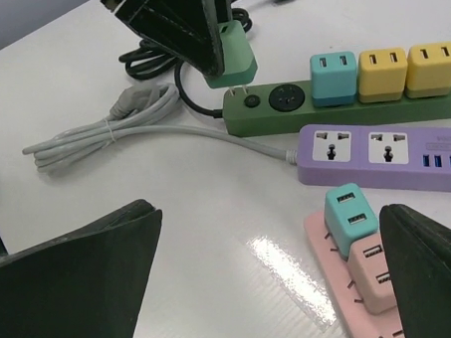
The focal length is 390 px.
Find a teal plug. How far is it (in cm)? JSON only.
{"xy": [349, 216], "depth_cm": 26.4}
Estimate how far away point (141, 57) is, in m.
0.464
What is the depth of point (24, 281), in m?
0.074
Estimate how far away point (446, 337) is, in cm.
9.3
